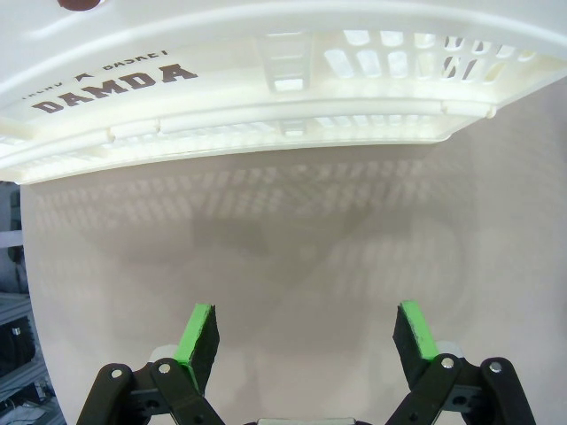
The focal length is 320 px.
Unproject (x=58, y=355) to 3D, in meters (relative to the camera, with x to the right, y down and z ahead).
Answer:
(-0.222, 0.136, 0.241)

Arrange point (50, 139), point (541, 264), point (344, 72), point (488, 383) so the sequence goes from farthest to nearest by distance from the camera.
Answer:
point (541, 264), point (50, 139), point (344, 72), point (488, 383)

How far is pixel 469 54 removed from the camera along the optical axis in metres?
0.084

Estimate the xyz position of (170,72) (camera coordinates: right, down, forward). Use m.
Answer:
(-0.040, -0.052, 0.103)

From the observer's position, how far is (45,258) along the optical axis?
23.9 cm

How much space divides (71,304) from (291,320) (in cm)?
19.6

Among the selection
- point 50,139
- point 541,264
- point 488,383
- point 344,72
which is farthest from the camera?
point 541,264

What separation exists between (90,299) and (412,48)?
0.283 meters

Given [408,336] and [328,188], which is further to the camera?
[328,188]

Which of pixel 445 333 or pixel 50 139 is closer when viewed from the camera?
pixel 50 139

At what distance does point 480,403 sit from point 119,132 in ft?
0.605

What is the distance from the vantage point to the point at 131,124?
13.3 cm

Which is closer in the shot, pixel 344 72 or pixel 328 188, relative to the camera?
pixel 344 72

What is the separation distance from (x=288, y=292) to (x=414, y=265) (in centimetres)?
9.4

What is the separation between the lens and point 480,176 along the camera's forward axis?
215 mm

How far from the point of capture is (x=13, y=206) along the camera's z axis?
3.804 ft

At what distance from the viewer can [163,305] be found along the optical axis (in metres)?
0.232

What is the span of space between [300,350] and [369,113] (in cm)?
17.4

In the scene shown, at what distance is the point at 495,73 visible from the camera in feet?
0.337

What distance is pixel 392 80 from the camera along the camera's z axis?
0.118 meters

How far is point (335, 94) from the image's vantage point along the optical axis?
12.3 cm

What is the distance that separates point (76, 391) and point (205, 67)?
0.322 m

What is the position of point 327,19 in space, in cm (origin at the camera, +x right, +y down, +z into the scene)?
(1.0, -4.5, 6.3)
